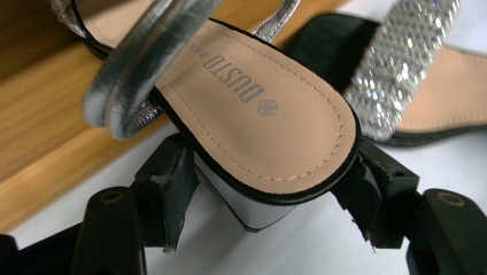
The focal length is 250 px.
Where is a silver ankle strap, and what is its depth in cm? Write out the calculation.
Position in the image: (408, 39)
Endpoints: (369, 45), (425, 74)
Span in the image = √((425 - 369)² + (74 - 45)²) = 63 px
Real span ≈ 3.1 cm
Depth = focal length · real span / span in the image = 250 · 3.1 / 63 = 12.3 cm
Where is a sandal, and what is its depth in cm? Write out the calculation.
Position in the image: (445, 112)
Endpoints: (350, 16), (460, 132)
Span in the image = √((460 - 350)² + (132 - 16)²) = 160 px
Real span ≈ 9.7 cm
Depth = focal length · real span / span in the image = 250 · 9.7 / 160 = 15.2 cm
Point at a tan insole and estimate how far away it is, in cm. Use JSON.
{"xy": [268, 118], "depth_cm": 8.2}
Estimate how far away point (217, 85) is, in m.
0.091
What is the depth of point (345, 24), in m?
0.161
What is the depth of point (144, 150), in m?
0.144
